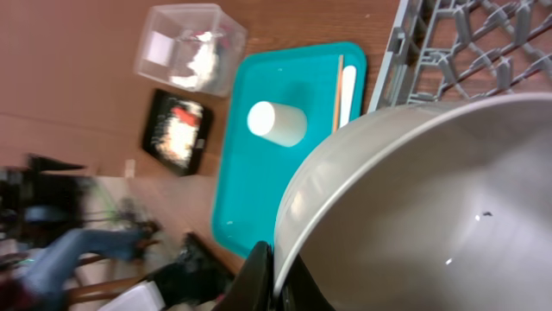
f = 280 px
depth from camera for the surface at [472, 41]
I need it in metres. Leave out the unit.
0.353
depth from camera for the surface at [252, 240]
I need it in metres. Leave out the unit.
0.556
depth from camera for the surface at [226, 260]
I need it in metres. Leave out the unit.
0.598
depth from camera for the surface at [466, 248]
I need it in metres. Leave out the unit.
0.115
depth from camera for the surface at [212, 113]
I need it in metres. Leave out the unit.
0.685
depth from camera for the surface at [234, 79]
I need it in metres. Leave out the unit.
0.641
